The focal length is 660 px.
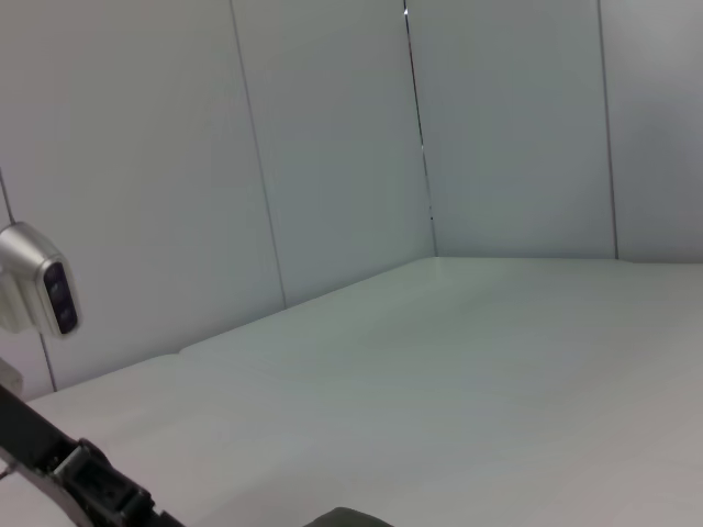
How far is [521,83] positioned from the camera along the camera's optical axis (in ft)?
3.55

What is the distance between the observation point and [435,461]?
0.52 m

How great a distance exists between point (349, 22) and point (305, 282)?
441mm

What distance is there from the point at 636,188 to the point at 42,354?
858 mm

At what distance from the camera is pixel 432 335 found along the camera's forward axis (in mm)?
844

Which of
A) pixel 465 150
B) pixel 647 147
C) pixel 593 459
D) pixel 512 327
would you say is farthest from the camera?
pixel 465 150

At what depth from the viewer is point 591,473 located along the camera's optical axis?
471mm

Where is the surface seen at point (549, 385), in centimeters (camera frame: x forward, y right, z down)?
(63.2, 18.1, 11.3)

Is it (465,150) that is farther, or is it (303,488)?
(465,150)

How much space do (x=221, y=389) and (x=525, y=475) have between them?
402mm

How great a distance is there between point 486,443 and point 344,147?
699 millimetres

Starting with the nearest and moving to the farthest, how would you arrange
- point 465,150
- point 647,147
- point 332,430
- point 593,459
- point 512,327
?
point 593,459, point 332,430, point 512,327, point 647,147, point 465,150

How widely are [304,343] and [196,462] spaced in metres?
0.33

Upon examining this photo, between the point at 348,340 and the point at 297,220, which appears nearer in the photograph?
the point at 348,340

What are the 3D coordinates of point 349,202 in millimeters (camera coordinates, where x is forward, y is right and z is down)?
(1154, -14, -111)

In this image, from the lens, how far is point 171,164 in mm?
928

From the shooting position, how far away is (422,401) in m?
0.64

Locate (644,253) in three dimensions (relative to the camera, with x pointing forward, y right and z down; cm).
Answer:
(101.9, 43.4, -2.0)

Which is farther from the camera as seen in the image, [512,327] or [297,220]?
[297,220]

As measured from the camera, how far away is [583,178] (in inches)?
41.43

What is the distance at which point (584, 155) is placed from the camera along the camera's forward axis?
1040mm

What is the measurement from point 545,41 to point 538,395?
63.9 centimetres

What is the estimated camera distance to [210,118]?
96.0cm
